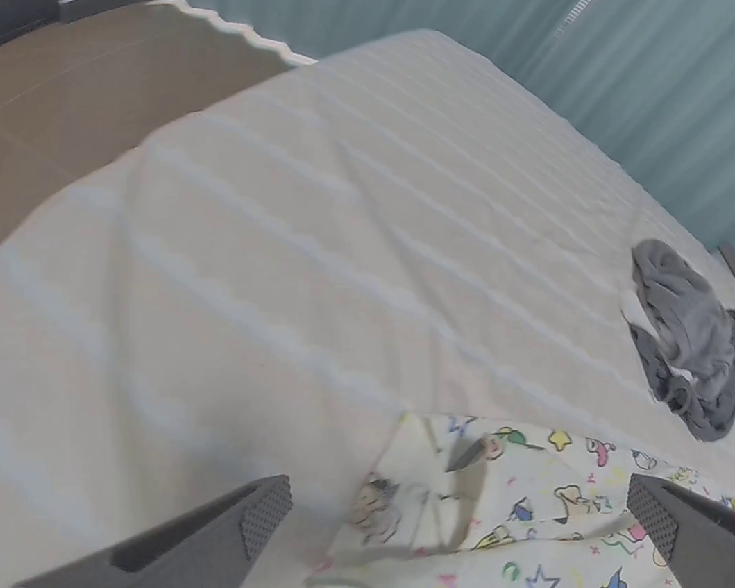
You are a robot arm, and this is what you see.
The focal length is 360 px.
checking depth order, the surface at (322, 361) or the surface at (679, 200) nearer the camera?
Answer: the surface at (322, 361)
The surface at (418, 228) is how far from the camera?
Answer: 13.8 inches
What is the distance between the camera and the surface at (406, 169)?
Answer: 15.9 inches
Camera distance of the surface at (605, 40)?
Answer: 35.2 inches
Depth of the surface at (271, 4) from the viewer?
Answer: 49.7 inches
Work out how far the surface at (283, 127) is from the camera's viewpoint.
Answer: 14.5 inches
Say how far the surface at (679, 200) is from the surface at (283, 127).
Answer: 63.4 inches
